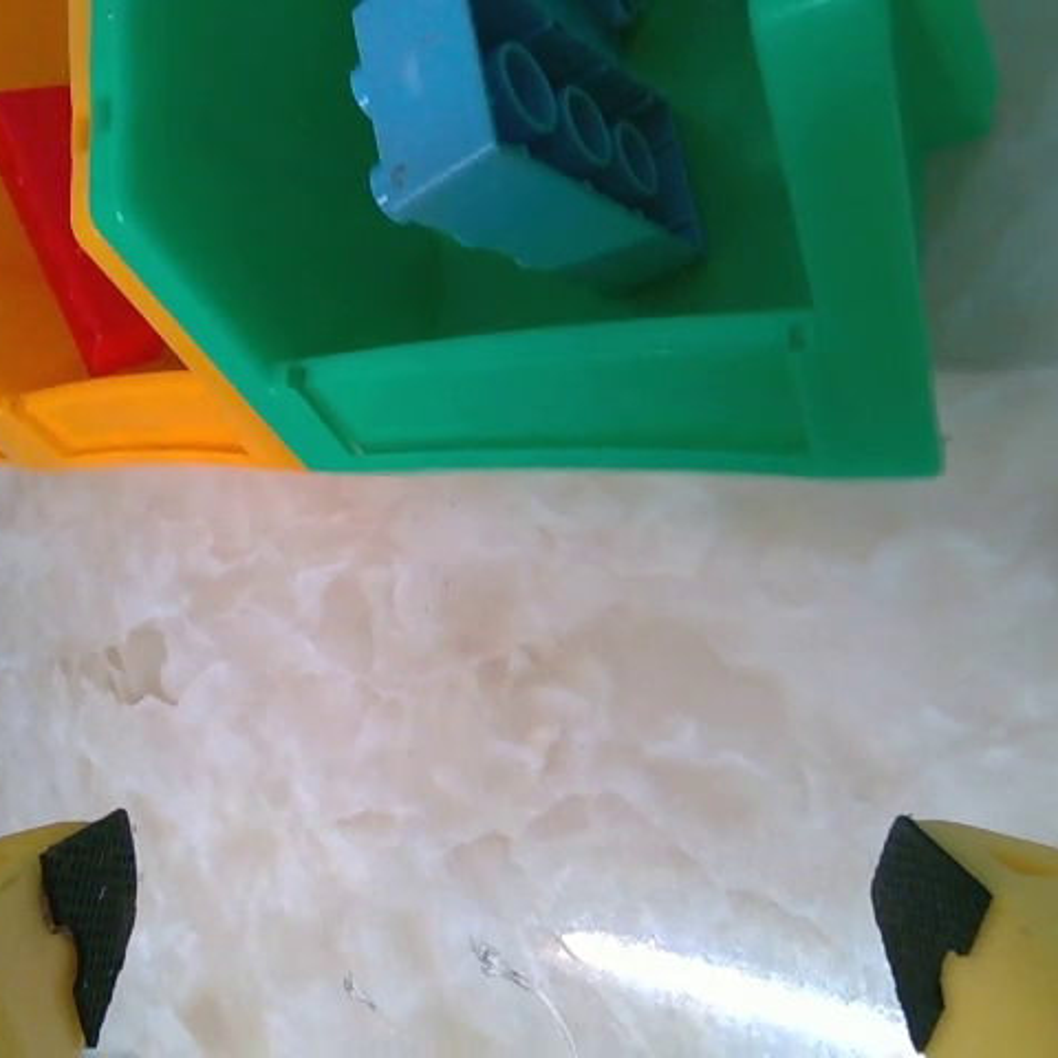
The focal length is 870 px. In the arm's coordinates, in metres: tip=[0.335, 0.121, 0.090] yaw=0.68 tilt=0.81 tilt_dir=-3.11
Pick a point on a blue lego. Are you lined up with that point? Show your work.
Blue lego: pixel (591, 153)
Spot straight below the gripper: (785, 735)
Error right in the image ≈ -0.015 m
Error up in the image ≈ 0.096 m
Image right, in the arm's axes = (cos(yaw), sin(yaw)) = (cos(0.68), sin(0.68)) = (0.778, 0.629)
Image up, in the arm's axes = (-sin(yaw), cos(yaw)) = (-0.629, 0.778)
Move = error right · image right + error up · image up = -0.015 · (0.778, 0.629) + 0.096 · (-0.629, 0.778) = (-0.072, 0.065) m
Target = tip + move = (0.335, 0.121) + (-0.072, 0.065) = (0.263, 0.186) m
Distance to move = √((-0.072)² + 0.065²) = 0.097 m
Lined up (within 0.02 m)? 0.097 ≥ 0.02, so no
